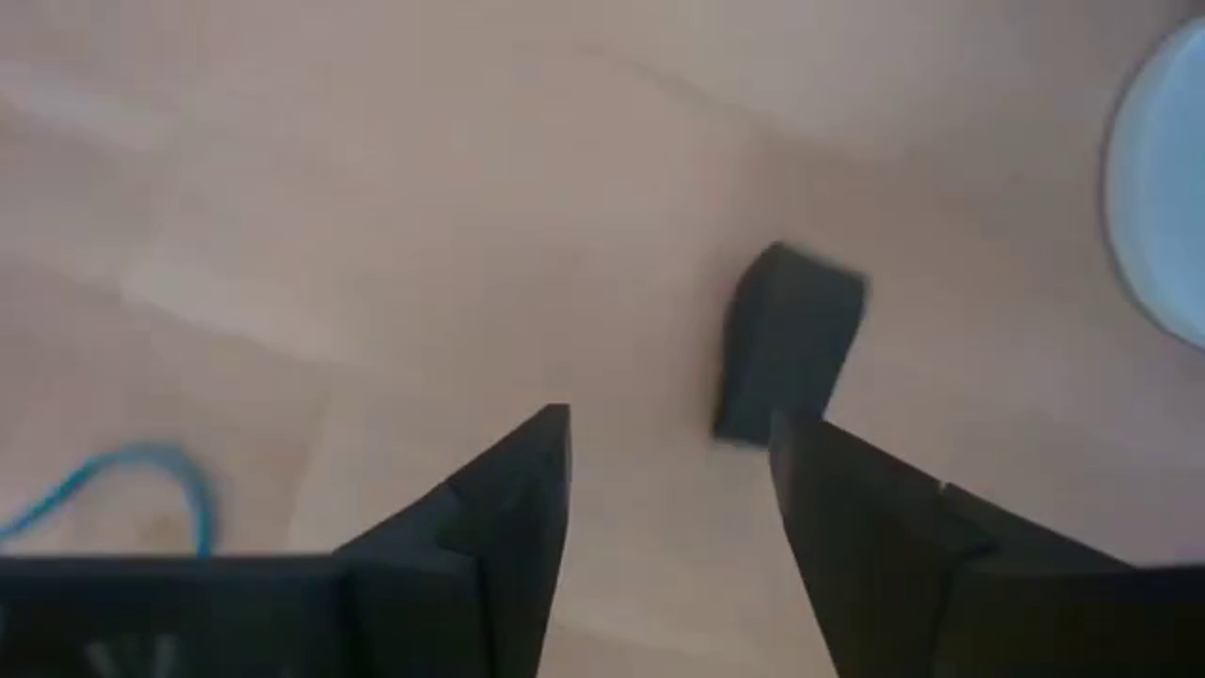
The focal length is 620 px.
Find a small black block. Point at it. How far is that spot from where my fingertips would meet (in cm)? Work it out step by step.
Where the fingertips would meet: at (658, 441), depth ≈ 10.9 cm
Small black block: at (787, 349), depth ≈ 15.0 cm
Ahead = object depth - fingertip depth = 15.0 - 10.9 = 4.1 cm
Right of the fingertips ≈ 3.6 cm
Down from the fingertips ≈ -1.5 cm
Total distance = √(ahead² + right² + down²) = √(4.1² + 3.6² + (-1.5)²) = 5.7 cm
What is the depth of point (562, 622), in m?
0.161
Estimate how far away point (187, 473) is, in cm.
14.5
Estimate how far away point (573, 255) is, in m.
0.155
